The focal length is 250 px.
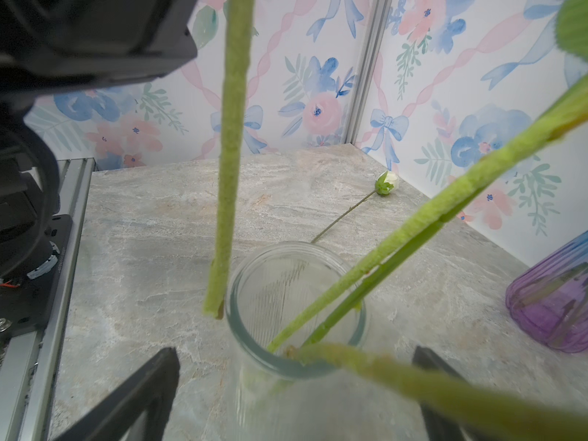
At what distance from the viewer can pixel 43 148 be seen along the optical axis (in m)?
0.155

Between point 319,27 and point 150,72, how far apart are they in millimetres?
683

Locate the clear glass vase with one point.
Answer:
[293, 301]

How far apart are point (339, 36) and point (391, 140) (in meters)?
0.301

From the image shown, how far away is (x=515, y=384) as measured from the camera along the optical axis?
0.296 m

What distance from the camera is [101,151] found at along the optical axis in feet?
1.860

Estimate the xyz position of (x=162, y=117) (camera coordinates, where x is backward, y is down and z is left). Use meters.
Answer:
(-0.580, -0.226, 0.308)

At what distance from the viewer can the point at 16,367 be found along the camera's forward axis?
0.832 feet

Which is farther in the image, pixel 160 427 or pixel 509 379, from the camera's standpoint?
pixel 509 379

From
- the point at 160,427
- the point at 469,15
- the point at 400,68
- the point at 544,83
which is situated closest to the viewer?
the point at 160,427

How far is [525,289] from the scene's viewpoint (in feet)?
1.188

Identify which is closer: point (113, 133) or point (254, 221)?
point (254, 221)

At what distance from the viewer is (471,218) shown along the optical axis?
563 millimetres

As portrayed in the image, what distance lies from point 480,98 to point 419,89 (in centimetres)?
14.9

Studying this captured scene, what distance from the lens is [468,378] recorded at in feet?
0.967

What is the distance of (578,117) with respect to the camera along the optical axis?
5.3 cm

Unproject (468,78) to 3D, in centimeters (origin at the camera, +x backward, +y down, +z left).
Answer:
(-52.4, -28.3, -37.1)

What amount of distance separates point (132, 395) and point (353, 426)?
0.252 m
